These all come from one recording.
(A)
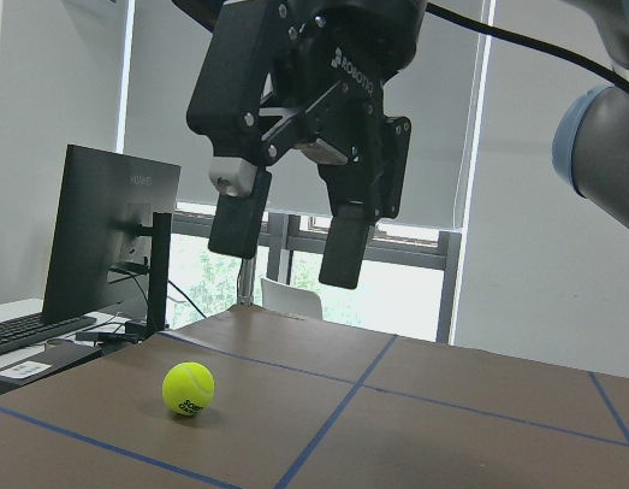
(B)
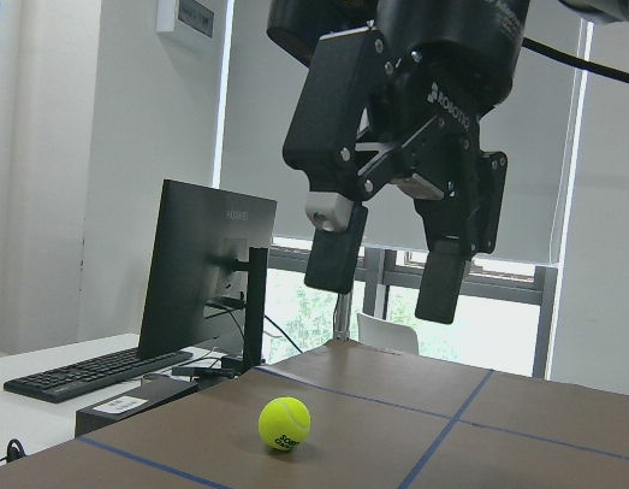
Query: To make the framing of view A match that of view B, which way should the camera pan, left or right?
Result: left
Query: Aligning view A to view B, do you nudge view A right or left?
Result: right
